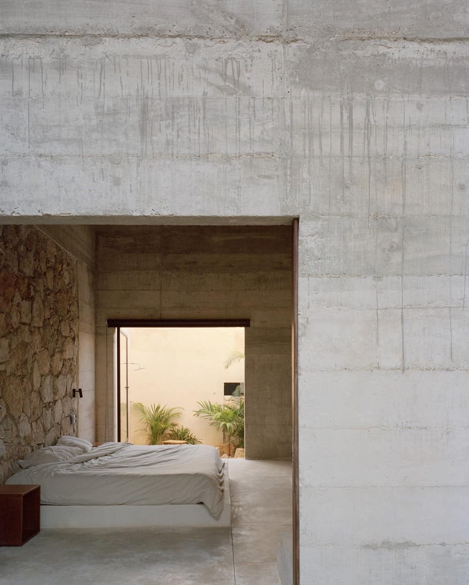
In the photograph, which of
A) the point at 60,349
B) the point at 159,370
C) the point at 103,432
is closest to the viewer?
the point at 60,349

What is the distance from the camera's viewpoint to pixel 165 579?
11.8 ft

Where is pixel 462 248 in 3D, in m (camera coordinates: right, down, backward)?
(1.05, -0.21, -2.71)

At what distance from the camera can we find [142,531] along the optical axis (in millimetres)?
4594

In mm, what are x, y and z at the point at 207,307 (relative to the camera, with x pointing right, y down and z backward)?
(-397, 228, -8664)

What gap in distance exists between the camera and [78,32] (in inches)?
107

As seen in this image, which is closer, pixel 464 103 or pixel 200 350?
pixel 464 103

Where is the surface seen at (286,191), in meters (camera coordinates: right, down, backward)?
(0.24, -0.46, -2.71)

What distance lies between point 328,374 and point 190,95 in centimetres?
143

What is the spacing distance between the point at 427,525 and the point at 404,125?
182cm

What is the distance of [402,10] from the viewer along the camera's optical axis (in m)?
2.79

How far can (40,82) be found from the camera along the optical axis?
106 inches

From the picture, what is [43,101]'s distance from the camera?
268 centimetres

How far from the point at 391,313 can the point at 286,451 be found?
6066 mm

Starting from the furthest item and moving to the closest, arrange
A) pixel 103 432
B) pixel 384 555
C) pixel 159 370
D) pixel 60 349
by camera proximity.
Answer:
pixel 159 370, pixel 103 432, pixel 60 349, pixel 384 555

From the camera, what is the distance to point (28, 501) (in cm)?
445

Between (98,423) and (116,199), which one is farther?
(98,423)

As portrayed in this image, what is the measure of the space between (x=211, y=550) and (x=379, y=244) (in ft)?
8.64

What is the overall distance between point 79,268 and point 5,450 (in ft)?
10.4

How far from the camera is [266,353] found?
8.60m

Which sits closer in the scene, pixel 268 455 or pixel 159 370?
pixel 268 455

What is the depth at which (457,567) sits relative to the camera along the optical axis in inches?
103

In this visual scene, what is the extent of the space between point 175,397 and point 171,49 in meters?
10.7
